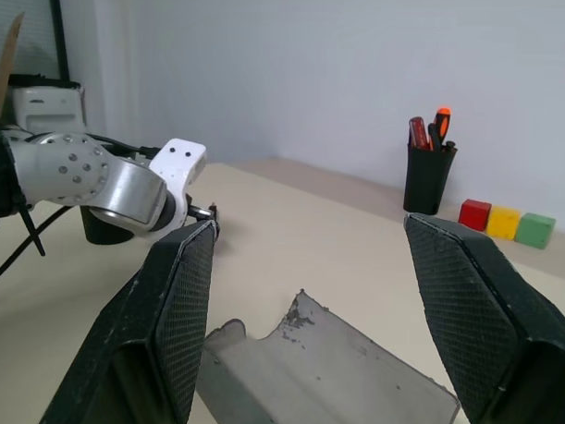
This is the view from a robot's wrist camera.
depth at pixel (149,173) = 30.9 cm
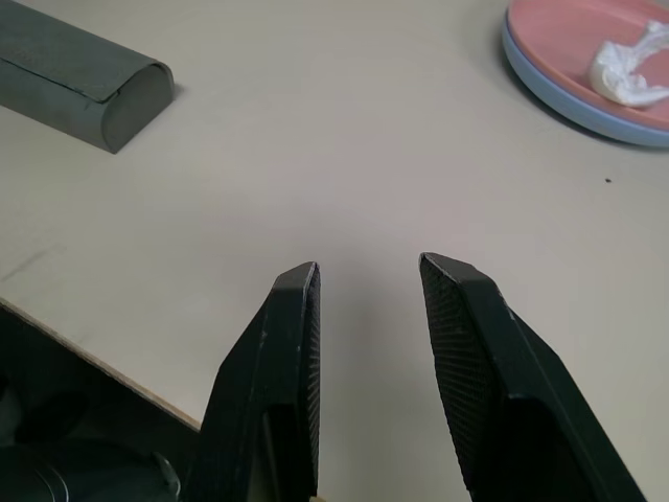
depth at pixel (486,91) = 31.0 cm
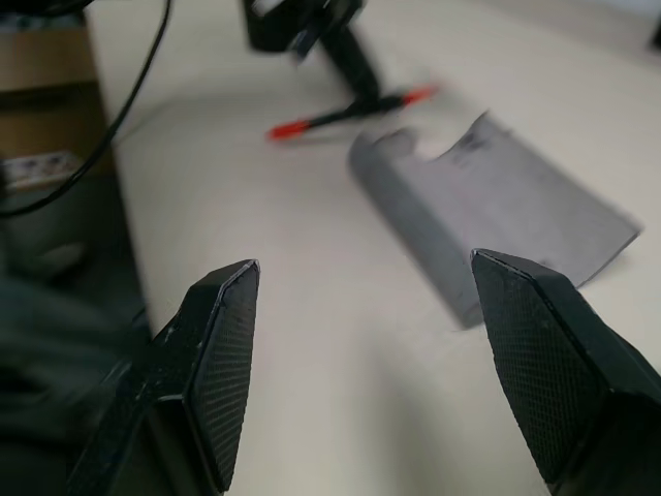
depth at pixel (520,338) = 7.7 cm
